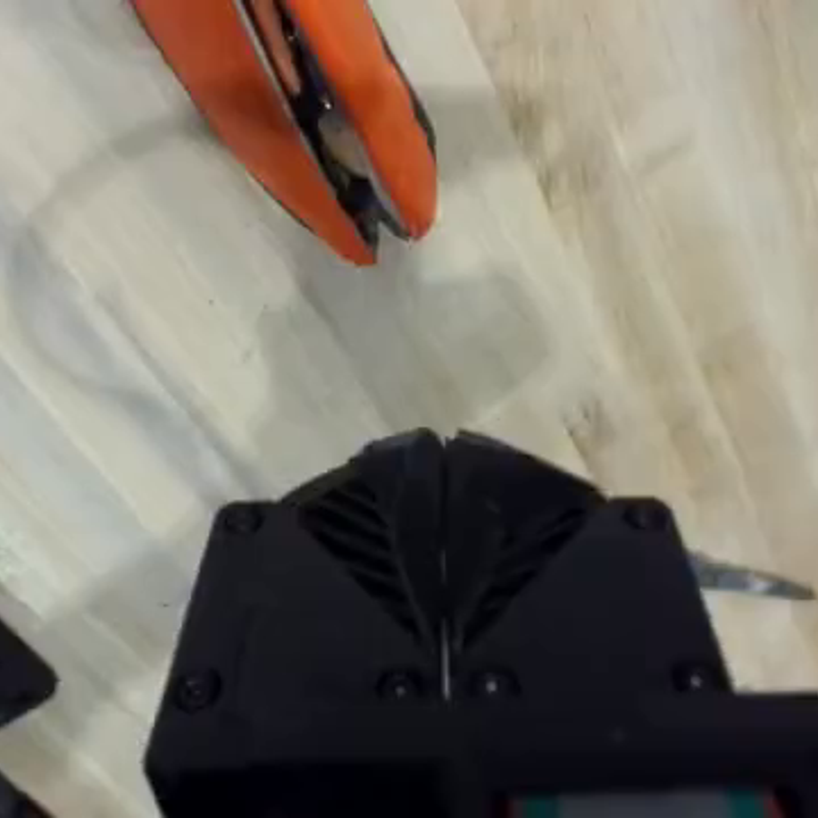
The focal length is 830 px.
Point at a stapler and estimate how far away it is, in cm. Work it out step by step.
Location: (364, 178)
Edges: (230, 149), (388, 46)
Size in pixels = sqrt((388 - 230)**2 + (149 - 46)**2) = 189 px
True size ~ 7.8 cm
Distance = focal length * true size / size in pixels = 830 * 7.8 / 189 = 34.3 cm
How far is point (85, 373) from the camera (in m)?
0.428
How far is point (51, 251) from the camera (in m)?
0.401
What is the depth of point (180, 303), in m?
0.425
